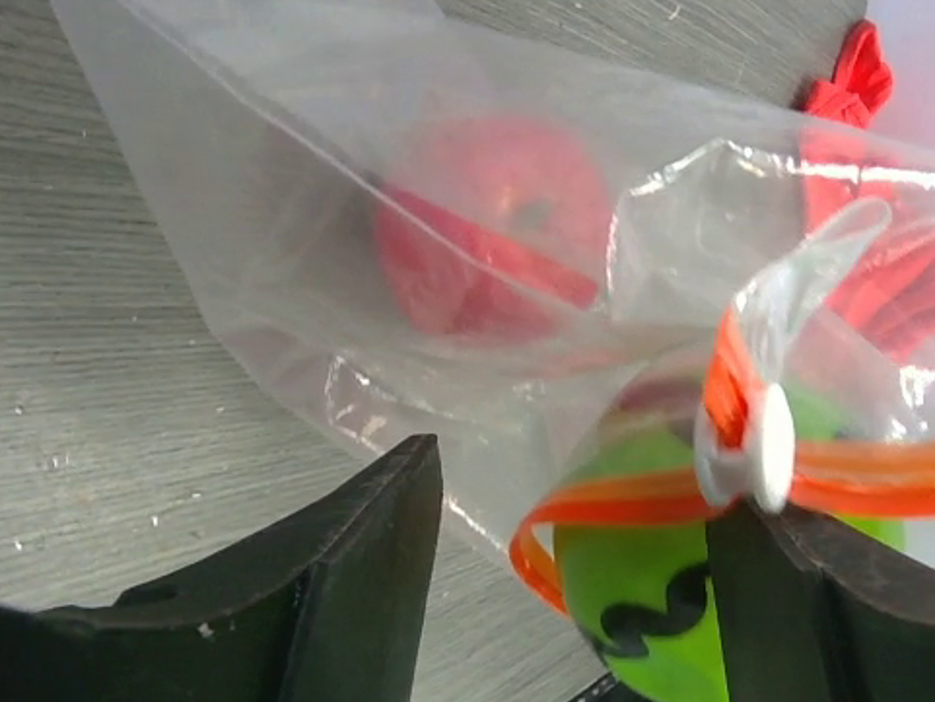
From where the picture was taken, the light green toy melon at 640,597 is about 5.3 in away.
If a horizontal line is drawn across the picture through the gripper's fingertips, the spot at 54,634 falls below it.
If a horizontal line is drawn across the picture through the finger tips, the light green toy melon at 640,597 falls below it.
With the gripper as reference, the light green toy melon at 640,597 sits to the right.
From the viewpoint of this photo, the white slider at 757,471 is 4.4 in away.
